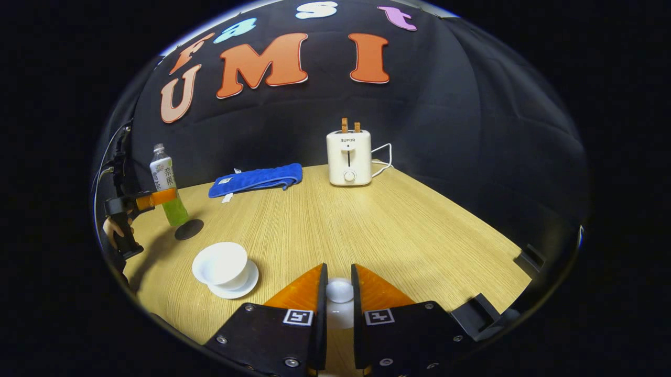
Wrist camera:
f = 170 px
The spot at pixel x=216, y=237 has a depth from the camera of 11.1 in.
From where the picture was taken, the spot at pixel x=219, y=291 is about 5.7 in away.
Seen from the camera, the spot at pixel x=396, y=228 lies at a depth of 11.5 in.
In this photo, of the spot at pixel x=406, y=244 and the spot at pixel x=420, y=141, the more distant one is the spot at pixel x=420, y=141.
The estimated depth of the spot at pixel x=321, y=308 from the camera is 3.1 in.
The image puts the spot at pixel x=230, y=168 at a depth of 25.8 in.
